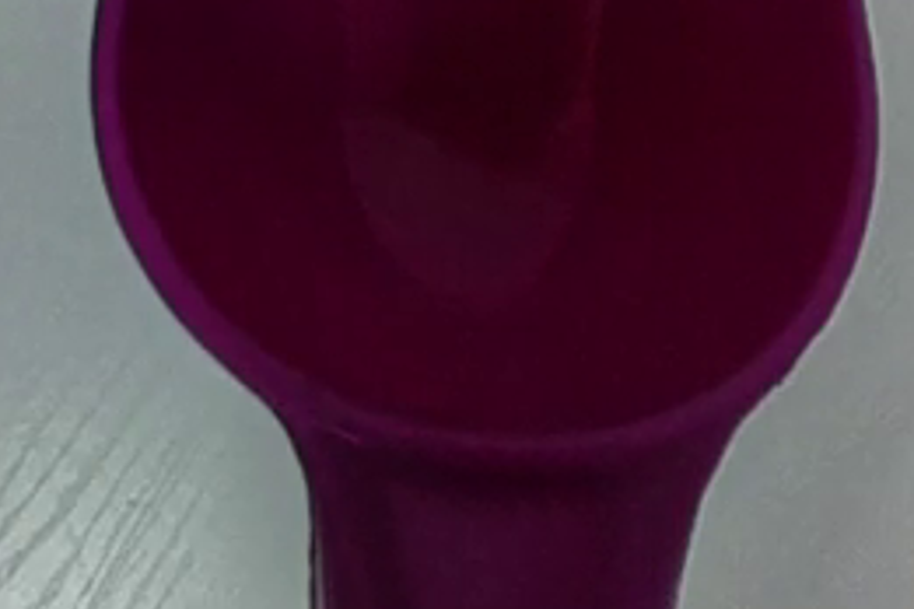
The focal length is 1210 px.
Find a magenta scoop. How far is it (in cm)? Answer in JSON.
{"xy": [488, 61], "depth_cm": 12.3}
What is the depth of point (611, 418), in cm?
7.0
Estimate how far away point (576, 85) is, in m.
0.120
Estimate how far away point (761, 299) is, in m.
0.079
